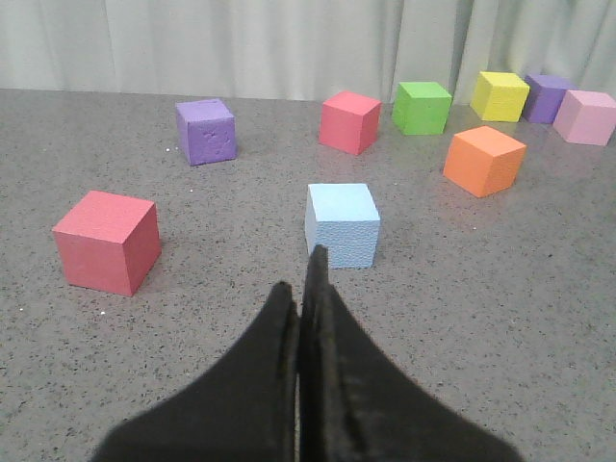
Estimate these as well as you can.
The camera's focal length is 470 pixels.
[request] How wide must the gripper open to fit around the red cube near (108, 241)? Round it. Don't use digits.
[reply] Four inches
